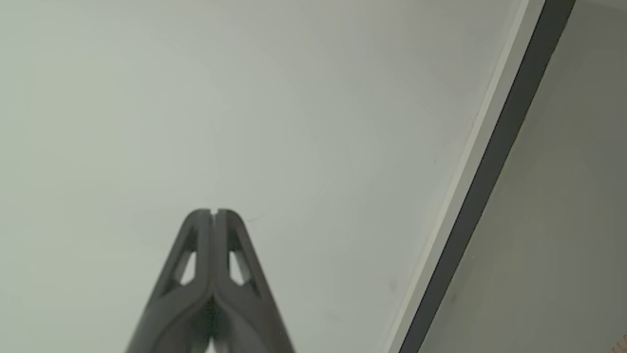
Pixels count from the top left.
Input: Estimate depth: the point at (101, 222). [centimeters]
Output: approx. 66.0 centimeters
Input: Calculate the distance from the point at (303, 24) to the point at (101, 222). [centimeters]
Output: approx. 40.9 centimeters
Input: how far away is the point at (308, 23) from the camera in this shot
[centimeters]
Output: approx. 59.6 centimeters
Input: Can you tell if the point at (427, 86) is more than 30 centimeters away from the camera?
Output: yep
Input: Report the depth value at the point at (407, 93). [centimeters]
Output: approx. 67.2 centimeters
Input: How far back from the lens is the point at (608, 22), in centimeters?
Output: approx. 62.5 centimeters
